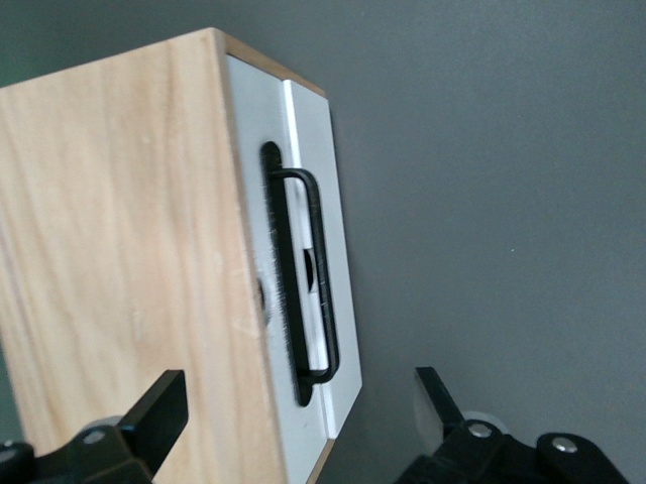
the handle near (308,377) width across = 4 cm
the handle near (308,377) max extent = 17 cm
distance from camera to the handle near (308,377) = 31 cm
